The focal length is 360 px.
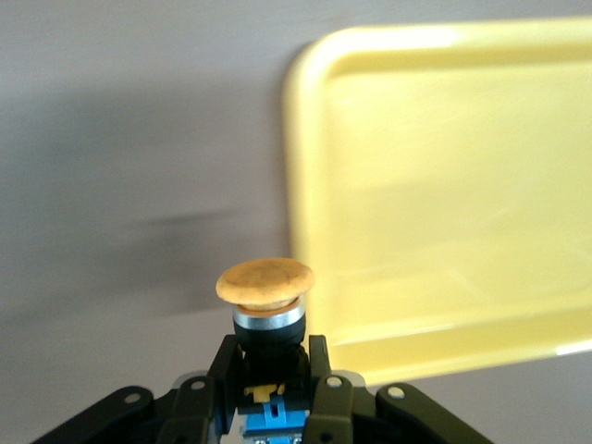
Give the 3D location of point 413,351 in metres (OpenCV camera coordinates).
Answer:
(0.099, 0.109, 0.304)

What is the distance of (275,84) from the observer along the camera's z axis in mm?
227

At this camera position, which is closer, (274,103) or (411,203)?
(274,103)

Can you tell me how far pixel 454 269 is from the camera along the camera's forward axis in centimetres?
30.1

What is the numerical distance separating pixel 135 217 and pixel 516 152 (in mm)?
283

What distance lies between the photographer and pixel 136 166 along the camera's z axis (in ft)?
0.763

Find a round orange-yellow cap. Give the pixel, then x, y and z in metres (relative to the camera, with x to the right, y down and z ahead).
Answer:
(265, 280), at (-0.012, 0.021, 0.132)

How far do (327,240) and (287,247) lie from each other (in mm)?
31

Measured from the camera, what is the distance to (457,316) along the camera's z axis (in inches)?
12.57

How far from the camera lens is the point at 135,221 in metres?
0.246

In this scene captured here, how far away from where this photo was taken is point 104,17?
201mm

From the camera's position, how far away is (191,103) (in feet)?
0.734

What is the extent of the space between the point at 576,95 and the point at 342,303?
0.769ft

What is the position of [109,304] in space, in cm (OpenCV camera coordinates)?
(-14.1, 6.1, 26.6)

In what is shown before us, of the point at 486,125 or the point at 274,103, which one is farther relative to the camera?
the point at 486,125

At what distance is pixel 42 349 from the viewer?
0.271 metres

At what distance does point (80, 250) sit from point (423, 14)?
0.276m

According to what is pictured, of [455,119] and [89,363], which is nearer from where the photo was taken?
[455,119]
